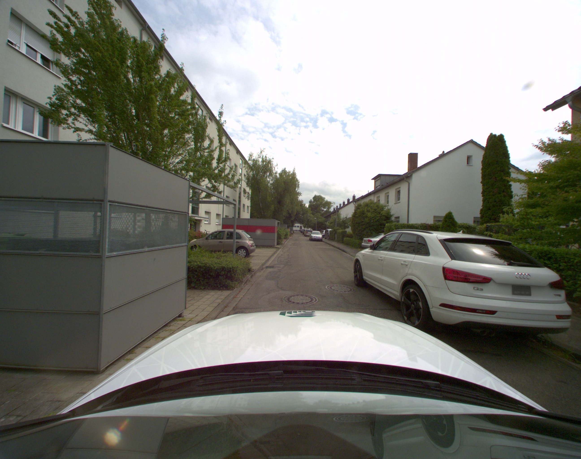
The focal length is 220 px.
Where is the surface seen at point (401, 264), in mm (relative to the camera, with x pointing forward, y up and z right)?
(3887, -633, 1906)

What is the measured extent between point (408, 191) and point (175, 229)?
61.9 ft

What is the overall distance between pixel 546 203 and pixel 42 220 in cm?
805

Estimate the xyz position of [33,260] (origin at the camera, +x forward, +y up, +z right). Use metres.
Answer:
(2.17, -0.32, -2.61)

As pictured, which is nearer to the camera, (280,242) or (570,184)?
(570,184)

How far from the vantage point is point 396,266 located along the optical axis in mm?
3996

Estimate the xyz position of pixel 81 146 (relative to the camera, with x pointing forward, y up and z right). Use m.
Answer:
(2.15, 0.80, -2.11)

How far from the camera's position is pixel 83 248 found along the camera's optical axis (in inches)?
86.2

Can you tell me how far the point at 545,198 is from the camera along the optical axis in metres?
4.52

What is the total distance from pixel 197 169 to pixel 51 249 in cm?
434

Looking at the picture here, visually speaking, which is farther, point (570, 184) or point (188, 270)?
point (570, 184)

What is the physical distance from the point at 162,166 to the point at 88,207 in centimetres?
102

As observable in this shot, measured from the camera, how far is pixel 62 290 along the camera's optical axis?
85.3 inches

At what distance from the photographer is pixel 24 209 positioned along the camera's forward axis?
219cm

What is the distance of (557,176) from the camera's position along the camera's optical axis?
4.51 m

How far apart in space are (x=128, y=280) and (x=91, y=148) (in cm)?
140

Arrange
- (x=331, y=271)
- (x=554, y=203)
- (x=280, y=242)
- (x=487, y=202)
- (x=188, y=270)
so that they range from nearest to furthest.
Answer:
(x=188, y=270) < (x=554, y=203) < (x=331, y=271) < (x=487, y=202) < (x=280, y=242)

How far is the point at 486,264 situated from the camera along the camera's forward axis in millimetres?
2826

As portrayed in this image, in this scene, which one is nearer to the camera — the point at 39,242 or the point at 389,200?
the point at 39,242

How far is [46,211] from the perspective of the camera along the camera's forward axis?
2.20 metres

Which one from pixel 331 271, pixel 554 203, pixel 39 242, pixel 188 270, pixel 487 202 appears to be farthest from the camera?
pixel 487 202

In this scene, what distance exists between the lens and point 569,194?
15.6ft

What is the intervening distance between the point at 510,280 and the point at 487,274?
0.38m
